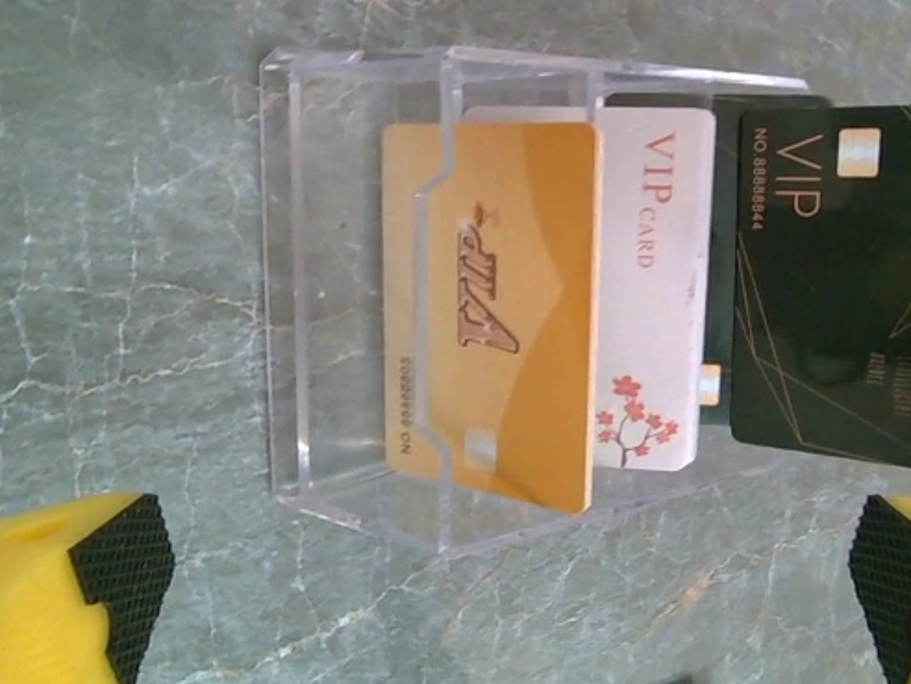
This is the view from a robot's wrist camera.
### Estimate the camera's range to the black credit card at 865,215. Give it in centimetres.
roughly 16.8 cm

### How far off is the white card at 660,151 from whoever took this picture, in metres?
roughly 0.166 m

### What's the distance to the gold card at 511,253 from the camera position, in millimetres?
roughly 159 mm

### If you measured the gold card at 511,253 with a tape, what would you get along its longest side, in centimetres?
roughly 8.4 cm

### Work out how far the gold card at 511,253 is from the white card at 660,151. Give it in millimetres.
roughly 41 mm

